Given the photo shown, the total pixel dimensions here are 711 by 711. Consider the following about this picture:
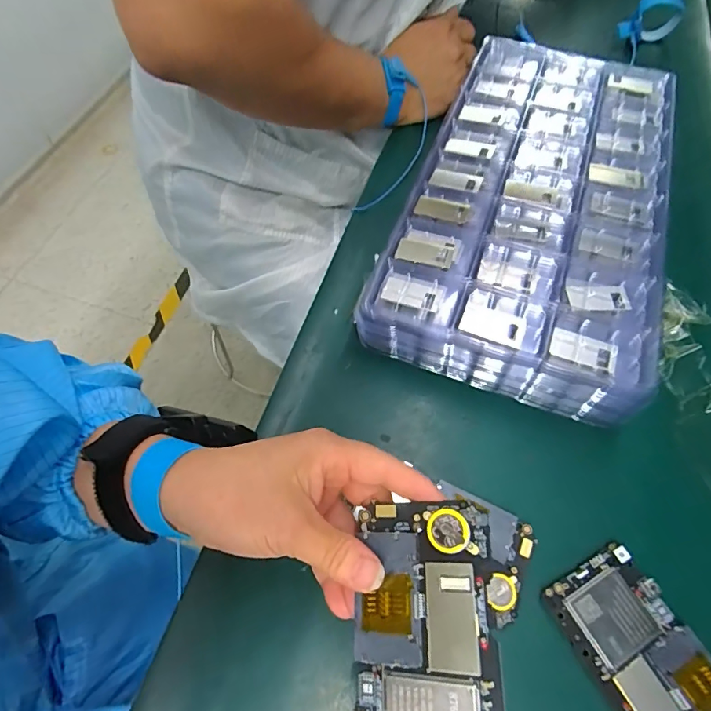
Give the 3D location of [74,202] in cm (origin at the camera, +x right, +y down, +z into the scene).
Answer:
(-85.8, -46.7, 135.3)

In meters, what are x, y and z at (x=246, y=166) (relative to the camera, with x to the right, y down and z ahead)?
(-0.131, -0.225, 0.528)

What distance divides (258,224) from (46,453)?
381 millimetres

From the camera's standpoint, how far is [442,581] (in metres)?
0.21

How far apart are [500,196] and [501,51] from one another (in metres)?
0.23

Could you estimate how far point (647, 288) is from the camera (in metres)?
0.33

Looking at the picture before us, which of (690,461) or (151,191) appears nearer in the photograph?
(690,461)

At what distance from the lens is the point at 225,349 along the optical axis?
116.2 cm

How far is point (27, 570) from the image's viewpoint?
388mm

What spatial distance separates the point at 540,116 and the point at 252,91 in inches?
11.01

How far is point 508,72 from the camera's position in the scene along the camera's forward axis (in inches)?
18.87

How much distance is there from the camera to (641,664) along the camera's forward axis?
261 mm

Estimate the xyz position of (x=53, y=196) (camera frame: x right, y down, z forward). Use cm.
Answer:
(-91.1, -48.0, 133.6)

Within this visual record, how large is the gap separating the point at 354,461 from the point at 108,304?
126.6 cm

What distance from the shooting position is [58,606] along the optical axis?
34.6 centimetres

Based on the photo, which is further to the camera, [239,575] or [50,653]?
[50,653]

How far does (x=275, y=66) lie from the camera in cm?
34.0

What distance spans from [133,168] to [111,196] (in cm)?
11.4

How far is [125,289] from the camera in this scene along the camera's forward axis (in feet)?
4.12

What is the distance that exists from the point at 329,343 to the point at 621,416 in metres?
0.22

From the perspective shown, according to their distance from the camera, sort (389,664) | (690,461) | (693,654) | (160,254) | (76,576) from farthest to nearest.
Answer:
(160,254), (76,576), (690,461), (693,654), (389,664)

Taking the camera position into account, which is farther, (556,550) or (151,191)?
(151,191)

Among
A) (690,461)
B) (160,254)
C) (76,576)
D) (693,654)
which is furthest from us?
(160,254)
